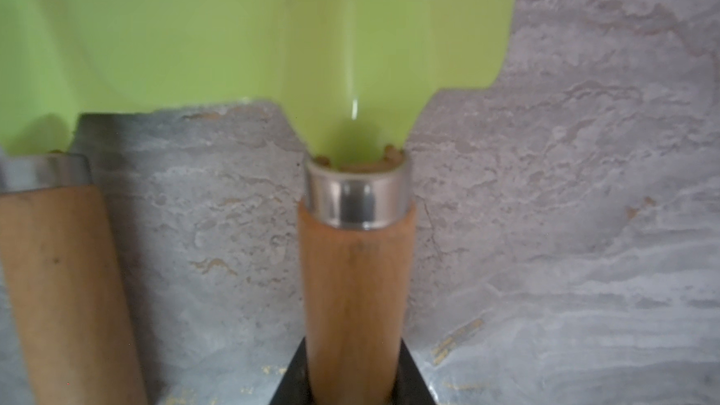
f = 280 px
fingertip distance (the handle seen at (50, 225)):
9.3 cm
